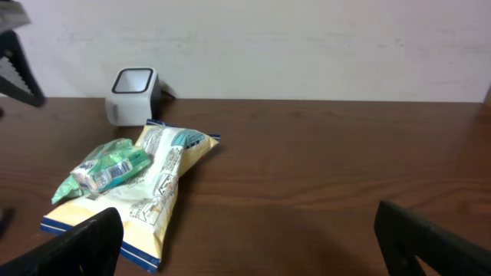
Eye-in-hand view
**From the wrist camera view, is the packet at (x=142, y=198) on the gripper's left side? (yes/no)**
Yes

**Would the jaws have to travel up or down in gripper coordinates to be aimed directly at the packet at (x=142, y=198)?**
Go down.

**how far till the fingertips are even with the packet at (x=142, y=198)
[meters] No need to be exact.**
Roughly 0.14 meters ahead of the tips.

